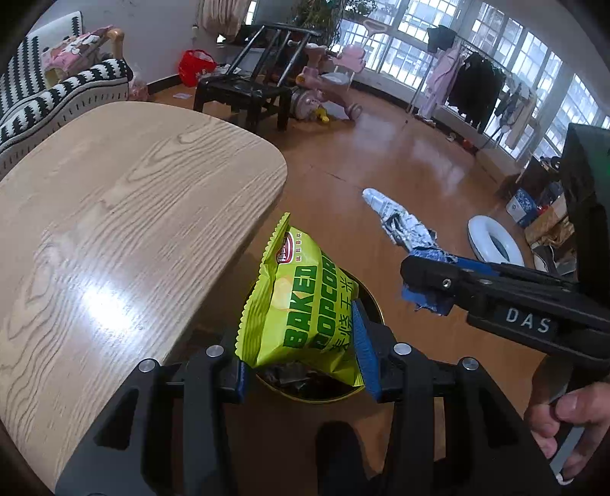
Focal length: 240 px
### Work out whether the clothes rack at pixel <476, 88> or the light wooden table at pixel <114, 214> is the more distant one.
clothes rack

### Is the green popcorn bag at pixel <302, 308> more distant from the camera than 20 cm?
Nope

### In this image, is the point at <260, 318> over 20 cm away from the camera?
Nope

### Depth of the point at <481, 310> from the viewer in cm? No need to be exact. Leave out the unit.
8

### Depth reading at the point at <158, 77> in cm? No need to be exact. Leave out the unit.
125

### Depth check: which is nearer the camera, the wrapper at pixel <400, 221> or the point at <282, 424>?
wrapper at pixel <400, 221>

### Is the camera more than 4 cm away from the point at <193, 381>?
Yep

